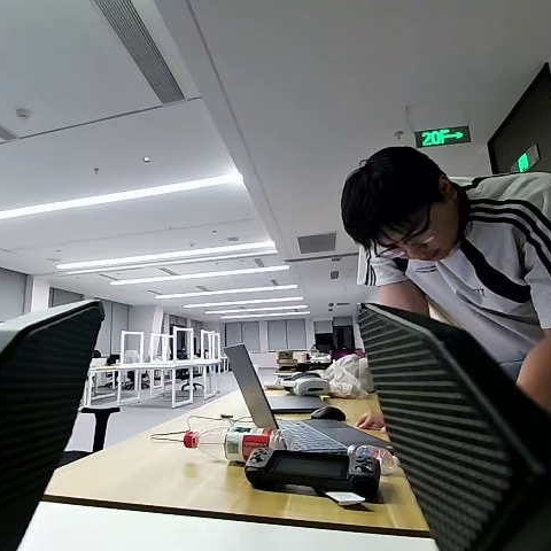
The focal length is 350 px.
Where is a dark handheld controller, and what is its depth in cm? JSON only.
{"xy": [271, 470], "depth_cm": 54.1}
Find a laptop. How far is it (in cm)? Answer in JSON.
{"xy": [307, 441], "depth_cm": 75.6}
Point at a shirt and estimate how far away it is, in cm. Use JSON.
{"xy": [520, 274], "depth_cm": 70.7}
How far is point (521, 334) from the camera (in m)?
0.777
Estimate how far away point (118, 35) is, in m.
1.991
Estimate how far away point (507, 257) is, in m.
0.716
